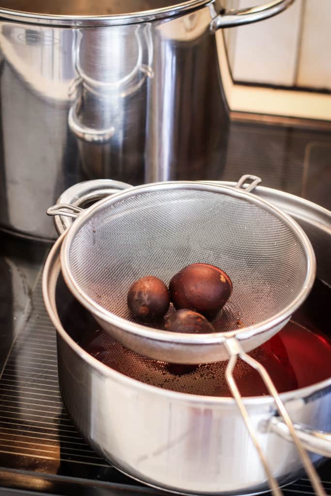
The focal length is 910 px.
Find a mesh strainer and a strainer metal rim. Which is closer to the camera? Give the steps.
Mesh strainer: pixel (179, 244), depth: about 78.4 cm
Strainer metal rim: pixel (181, 335), depth: about 62.7 cm
Comparison: 62.7 < 78.4
Closer to the camera: strainer metal rim
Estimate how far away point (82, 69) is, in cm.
78.2
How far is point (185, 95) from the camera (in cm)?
84.0
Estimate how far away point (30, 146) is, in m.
0.831
